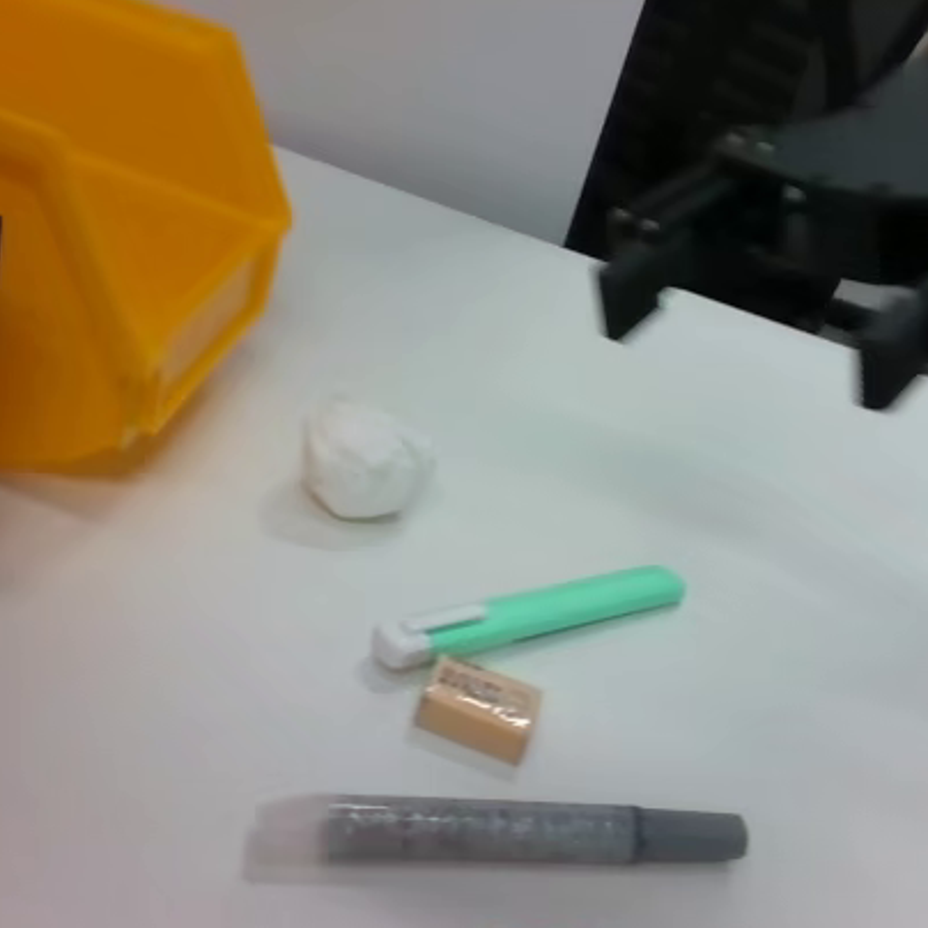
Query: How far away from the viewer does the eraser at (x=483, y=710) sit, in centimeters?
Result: 38.6 cm.
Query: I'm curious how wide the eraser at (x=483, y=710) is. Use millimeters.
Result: 31 mm.
